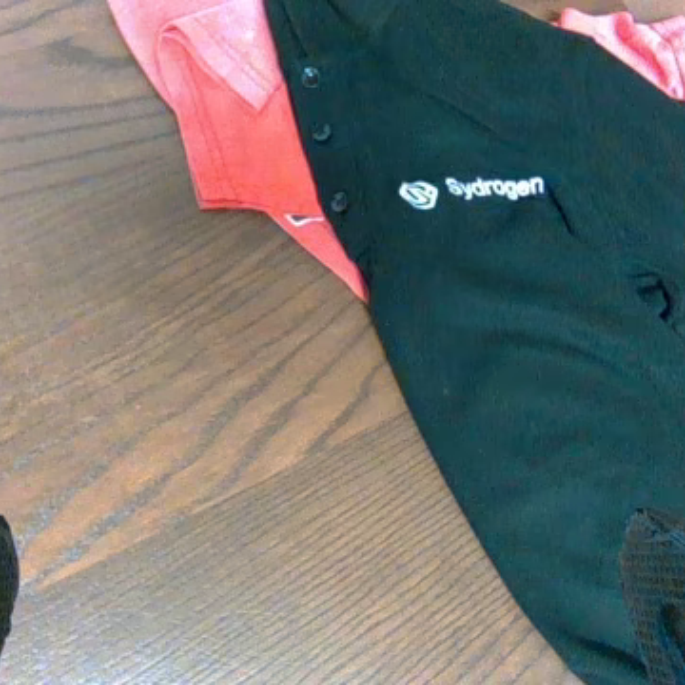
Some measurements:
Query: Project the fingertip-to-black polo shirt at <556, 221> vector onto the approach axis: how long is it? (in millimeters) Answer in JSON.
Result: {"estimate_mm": 281}
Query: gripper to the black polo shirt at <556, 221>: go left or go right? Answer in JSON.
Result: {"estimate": "right"}
